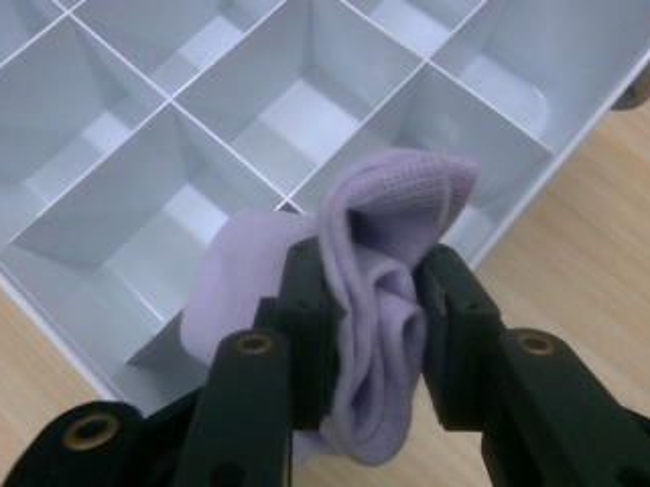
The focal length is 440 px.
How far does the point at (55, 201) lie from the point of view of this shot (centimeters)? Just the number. 16.2
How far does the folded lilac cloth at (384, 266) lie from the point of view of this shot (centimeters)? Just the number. 8.5
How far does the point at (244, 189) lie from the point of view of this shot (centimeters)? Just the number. 19.5
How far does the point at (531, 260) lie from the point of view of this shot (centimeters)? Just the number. 20.9
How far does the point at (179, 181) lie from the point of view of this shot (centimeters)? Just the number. 21.1
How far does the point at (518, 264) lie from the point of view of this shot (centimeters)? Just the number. 20.8
